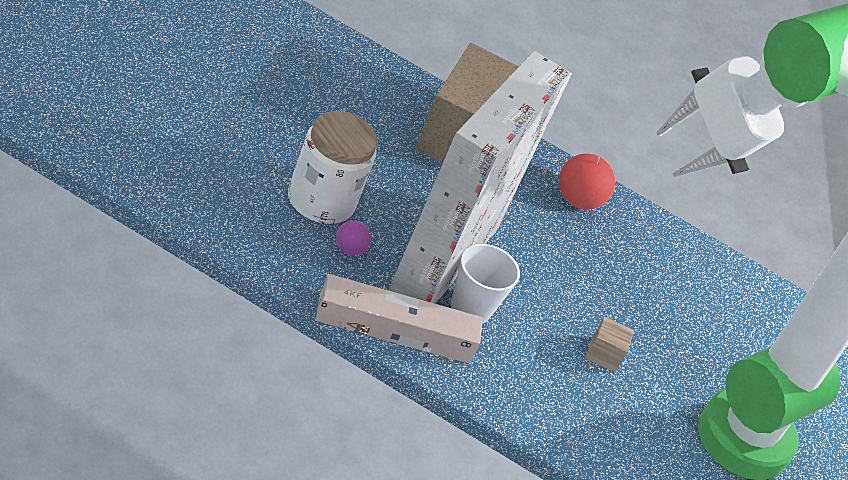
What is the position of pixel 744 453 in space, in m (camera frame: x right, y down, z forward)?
(0.380, 0.253, 2.090)

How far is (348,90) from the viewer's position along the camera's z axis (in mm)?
2380

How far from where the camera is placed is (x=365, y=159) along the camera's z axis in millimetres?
2127

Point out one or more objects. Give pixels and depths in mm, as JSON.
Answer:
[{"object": "block", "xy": [609, 344], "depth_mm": 2140}, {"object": "ball", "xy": [353, 237], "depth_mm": 2139}]

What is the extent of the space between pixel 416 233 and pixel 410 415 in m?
1.007

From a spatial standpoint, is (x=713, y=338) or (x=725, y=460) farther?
(x=713, y=338)

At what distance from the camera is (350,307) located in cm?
205.6

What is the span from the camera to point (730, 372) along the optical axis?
6.780ft

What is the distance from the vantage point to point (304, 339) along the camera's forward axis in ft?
10.061

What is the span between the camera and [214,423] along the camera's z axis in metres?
2.884

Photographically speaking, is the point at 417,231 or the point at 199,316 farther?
the point at 199,316

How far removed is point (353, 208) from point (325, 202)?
4.9 centimetres

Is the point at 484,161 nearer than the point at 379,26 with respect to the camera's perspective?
Yes

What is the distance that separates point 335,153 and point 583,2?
6.585 feet

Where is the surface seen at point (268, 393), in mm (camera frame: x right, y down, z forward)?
(-261, 258, 2961)

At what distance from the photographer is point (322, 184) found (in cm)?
214.0

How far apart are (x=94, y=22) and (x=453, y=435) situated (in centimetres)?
105.2

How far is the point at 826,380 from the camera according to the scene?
2.052 metres
